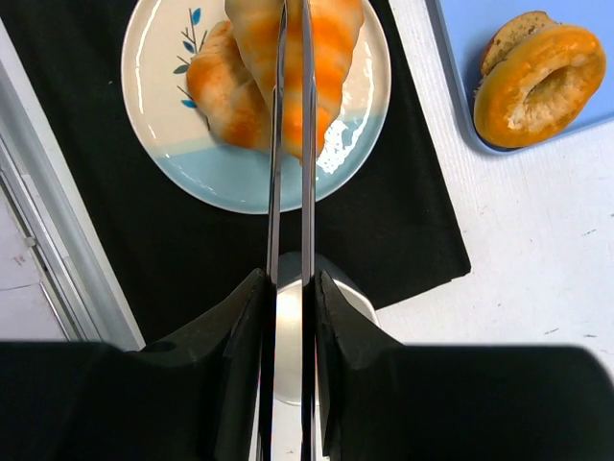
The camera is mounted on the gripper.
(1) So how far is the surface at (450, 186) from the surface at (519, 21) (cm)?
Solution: 13.7
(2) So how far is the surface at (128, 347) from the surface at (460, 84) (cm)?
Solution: 36.7
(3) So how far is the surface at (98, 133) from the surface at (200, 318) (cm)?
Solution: 26.5
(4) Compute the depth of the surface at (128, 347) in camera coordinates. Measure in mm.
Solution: 328
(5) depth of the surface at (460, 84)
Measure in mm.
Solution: 318
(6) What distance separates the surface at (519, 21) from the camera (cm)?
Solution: 28.8
